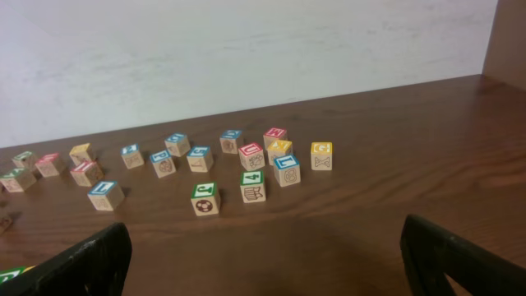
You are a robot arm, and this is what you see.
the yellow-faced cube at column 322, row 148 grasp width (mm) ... 30
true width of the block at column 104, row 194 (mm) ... 42
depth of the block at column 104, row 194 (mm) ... 362
